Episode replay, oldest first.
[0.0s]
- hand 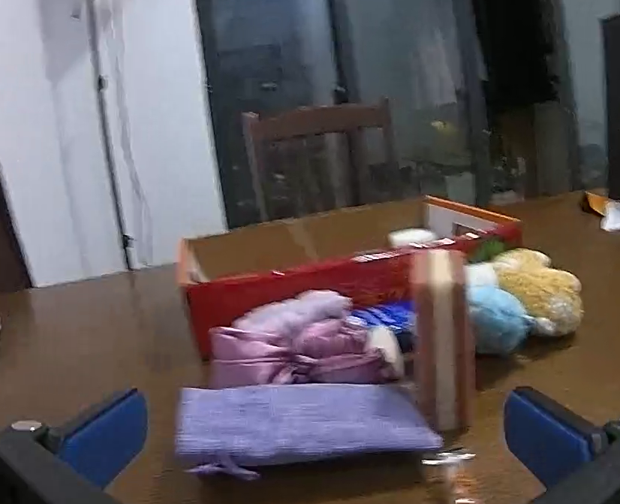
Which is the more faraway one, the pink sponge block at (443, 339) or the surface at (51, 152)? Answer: The surface at (51, 152).
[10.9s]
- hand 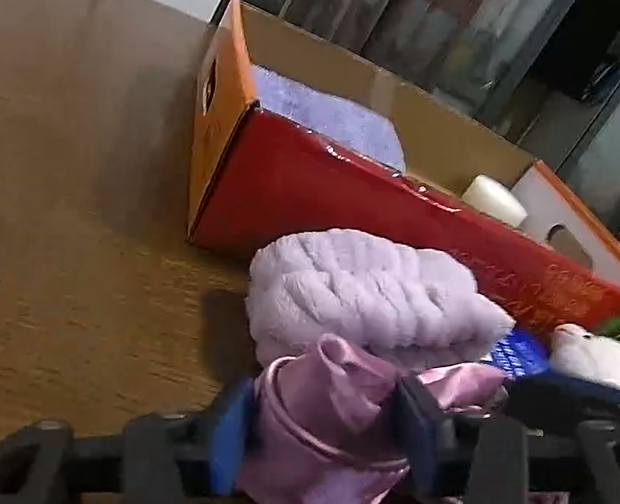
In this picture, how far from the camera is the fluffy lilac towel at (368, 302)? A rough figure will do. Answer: 8 in.
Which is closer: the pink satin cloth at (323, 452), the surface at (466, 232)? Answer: The pink satin cloth at (323, 452).
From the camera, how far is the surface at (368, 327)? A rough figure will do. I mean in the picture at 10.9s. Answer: 8 in.
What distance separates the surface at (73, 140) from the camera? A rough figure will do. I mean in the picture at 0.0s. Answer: 78 in.
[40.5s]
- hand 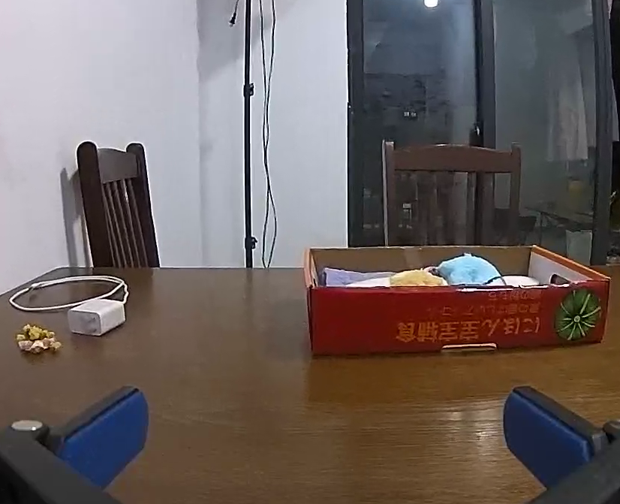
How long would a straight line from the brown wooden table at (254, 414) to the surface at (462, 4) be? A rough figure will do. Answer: 90 in.
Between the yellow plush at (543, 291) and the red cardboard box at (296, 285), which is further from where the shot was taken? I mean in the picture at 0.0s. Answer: The red cardboard box.
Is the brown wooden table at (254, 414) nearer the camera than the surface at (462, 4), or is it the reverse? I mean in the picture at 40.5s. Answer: The brown wooden table at (254, 414).
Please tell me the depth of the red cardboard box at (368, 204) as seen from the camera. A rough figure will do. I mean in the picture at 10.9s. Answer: 10 in.
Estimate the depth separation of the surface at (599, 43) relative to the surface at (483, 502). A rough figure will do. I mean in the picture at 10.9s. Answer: 97 in.
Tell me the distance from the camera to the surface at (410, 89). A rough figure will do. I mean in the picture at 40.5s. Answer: 91 in.
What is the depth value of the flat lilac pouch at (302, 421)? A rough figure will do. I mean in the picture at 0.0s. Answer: 12 in.
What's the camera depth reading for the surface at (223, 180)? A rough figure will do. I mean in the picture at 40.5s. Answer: 88 in.
